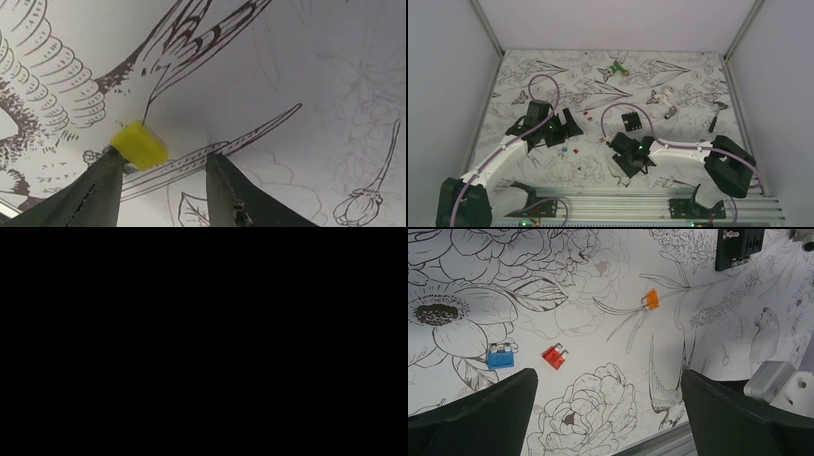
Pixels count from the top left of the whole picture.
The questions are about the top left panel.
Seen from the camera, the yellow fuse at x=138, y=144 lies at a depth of 14 cm.
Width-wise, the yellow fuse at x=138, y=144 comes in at 2 cm.
